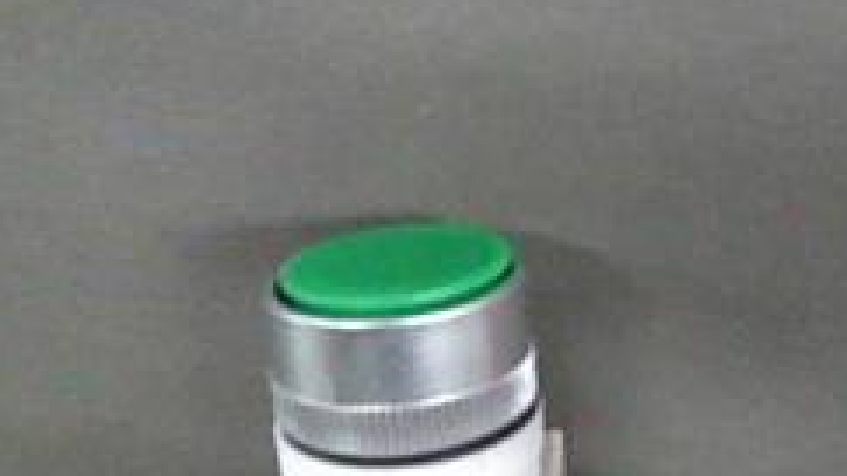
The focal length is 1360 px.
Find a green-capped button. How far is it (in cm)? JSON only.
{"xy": [411, 267], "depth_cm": 14.0}
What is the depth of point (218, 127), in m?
0.156
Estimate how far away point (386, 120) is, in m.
0.155
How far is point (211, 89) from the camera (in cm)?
15.5
